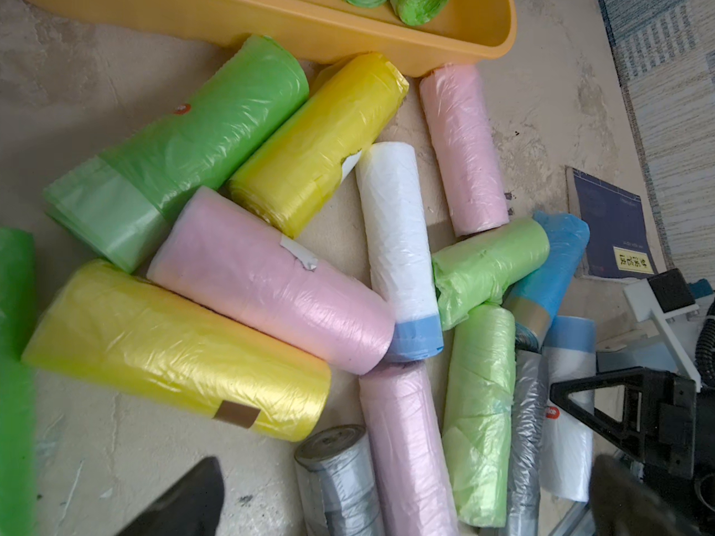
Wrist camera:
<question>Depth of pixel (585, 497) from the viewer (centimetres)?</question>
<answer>approximately 30.0 centimetres</answer>
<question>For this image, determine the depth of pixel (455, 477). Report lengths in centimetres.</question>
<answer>approximately 25.6 centimetres</answer>
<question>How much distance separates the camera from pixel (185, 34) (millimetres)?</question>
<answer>approximately 229 millimetres</answer>
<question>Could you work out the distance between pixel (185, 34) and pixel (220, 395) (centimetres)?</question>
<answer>approximately 19.1 centimetres</answer>
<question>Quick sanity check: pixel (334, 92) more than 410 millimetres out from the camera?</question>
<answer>no</answer>
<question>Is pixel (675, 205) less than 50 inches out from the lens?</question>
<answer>yes</answer>
